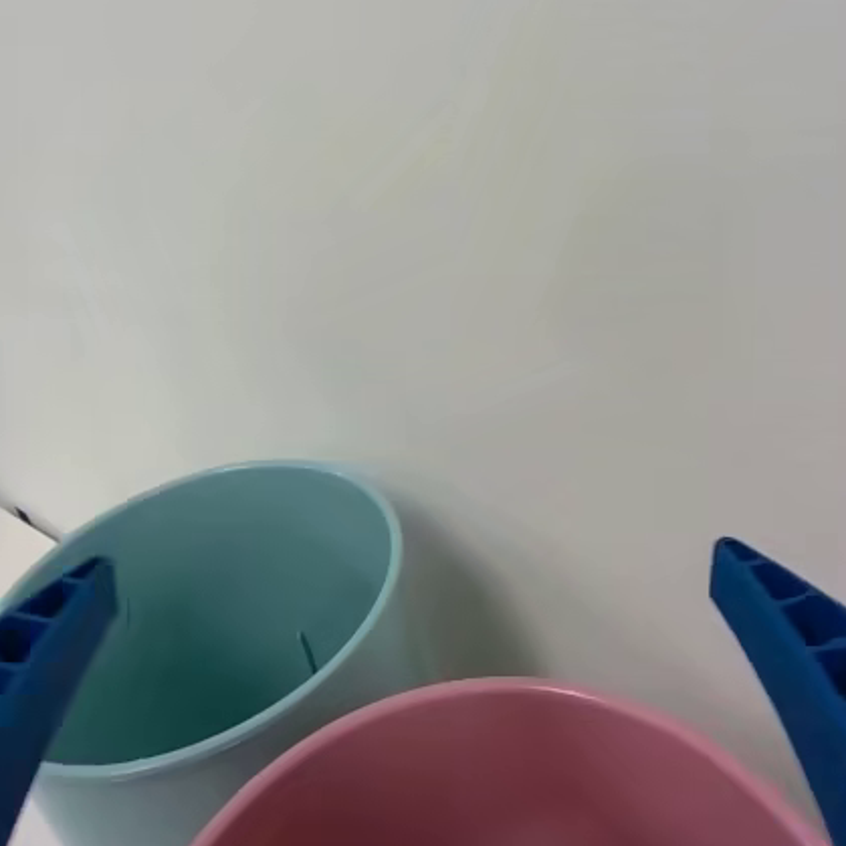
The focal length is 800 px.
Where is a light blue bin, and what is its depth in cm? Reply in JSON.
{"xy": [237, 622], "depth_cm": 39.7}
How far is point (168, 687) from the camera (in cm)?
38.2
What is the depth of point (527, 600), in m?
0.344
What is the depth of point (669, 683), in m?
0.312
